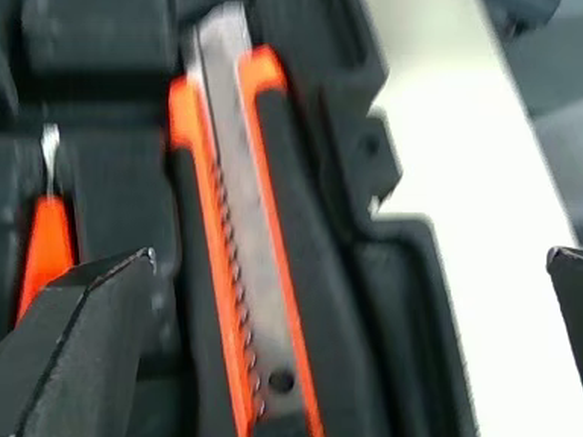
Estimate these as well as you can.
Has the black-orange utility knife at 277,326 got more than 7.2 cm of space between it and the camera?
yes

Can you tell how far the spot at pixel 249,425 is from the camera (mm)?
The camera is 111 mm from the spot at pixel 249,425.

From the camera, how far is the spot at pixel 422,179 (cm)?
That's 16.8 cm.

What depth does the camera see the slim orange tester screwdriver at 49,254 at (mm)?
It's 119 mm away.

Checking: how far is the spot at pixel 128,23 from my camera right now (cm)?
Roughly 15.0 cm.

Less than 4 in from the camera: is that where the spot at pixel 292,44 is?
no

